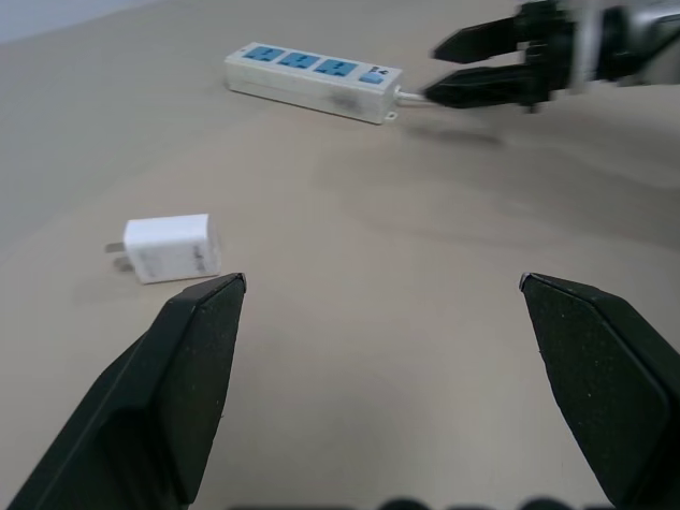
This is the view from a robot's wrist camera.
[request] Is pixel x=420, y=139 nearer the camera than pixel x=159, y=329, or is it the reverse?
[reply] Pixel x=159, y=329
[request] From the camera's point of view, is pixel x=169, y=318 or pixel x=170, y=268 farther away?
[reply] Pixel x=170, y=268
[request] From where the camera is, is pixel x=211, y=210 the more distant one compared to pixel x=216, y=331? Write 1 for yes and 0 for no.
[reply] 1
